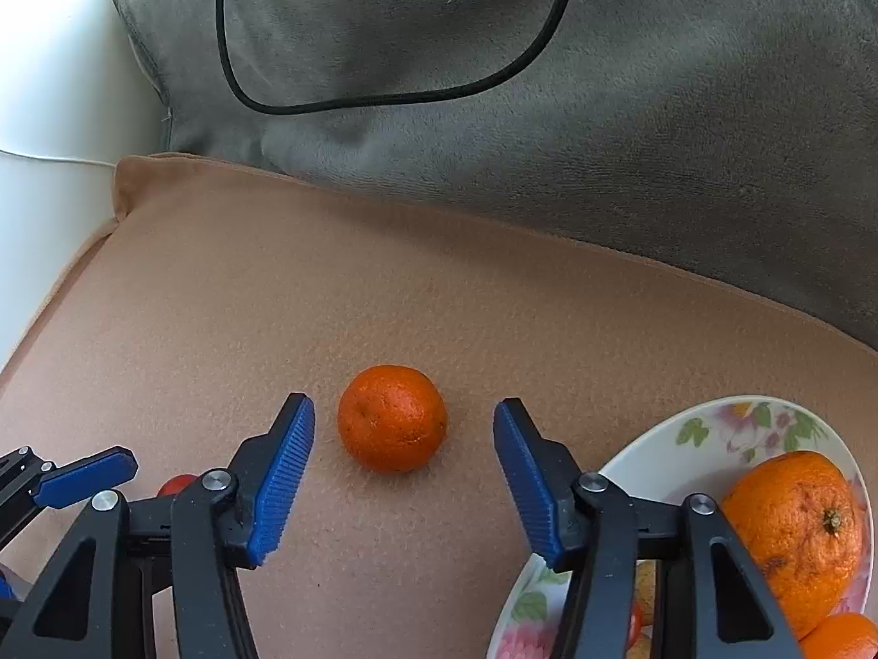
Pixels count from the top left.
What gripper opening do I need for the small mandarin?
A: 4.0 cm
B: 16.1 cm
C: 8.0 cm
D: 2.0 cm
A

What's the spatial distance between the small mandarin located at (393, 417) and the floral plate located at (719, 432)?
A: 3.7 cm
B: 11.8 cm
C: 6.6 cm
B

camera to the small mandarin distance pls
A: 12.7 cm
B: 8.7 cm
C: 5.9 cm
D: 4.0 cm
A

